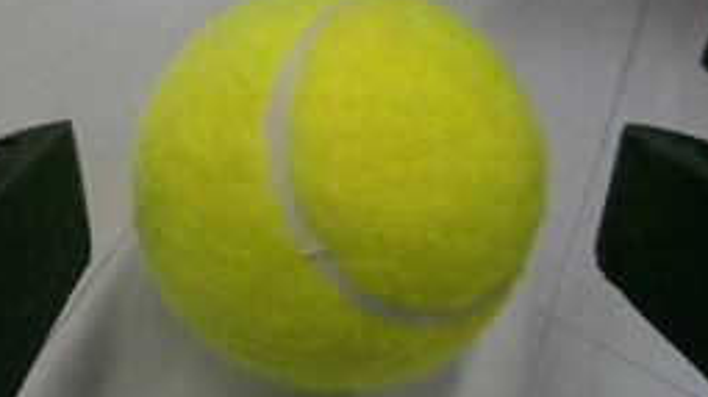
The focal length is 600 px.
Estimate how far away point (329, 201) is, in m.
0.07
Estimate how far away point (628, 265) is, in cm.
8.6
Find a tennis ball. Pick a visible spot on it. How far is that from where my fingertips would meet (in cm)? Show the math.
Where the fingertips would meet: at (331, 179), depth ≈ 10.8 cm
Tennis ball: at (340, 159), depth ≈ 7.3 cm
Forward = object depth - fingertip depth = 7.3 - 10.8 = -3.5 cm
Right of the fingertips ≈ 0.0 cm
Down from the fingertips ≈ -0.1 cm
Straight-line distance = √(forward² + right² + down²) = √((-3.5)² + 0.0² + (-0.1)²) = 3.5 cm
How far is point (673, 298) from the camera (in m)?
0.08
